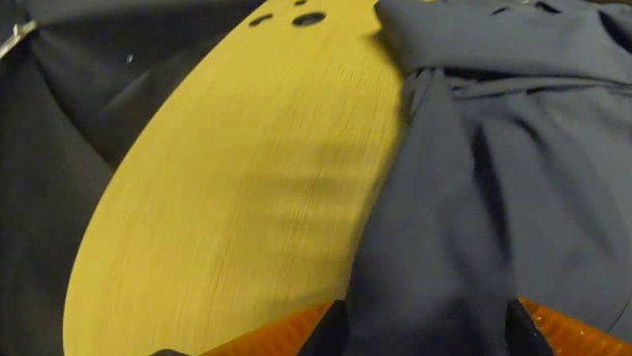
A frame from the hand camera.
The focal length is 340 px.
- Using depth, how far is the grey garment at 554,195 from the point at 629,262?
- 73 mm
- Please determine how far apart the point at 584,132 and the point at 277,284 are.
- 258 mm
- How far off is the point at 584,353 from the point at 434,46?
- 278 mm
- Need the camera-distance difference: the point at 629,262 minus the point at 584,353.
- 56 mm
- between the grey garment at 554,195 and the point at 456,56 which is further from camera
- the point at 456,56
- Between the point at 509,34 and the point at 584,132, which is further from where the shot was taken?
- the point at 509,34
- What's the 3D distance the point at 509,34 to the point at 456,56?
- 70 mm
